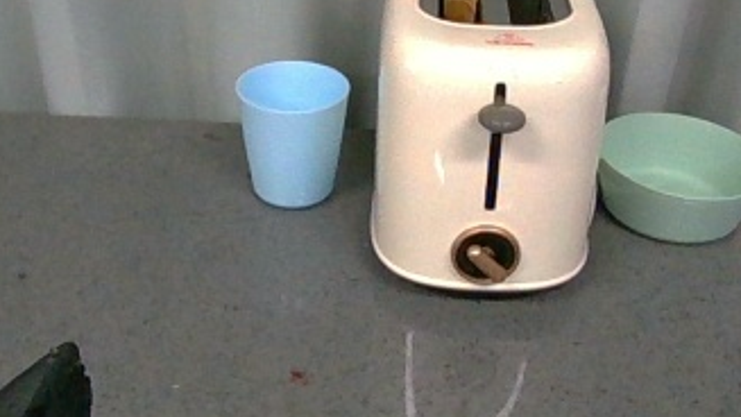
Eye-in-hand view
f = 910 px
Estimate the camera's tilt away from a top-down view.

57 degrees

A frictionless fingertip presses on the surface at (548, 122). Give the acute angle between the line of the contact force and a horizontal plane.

2 degrees

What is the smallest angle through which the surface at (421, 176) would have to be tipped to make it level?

89 degrees

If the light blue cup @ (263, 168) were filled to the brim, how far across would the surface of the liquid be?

3 in

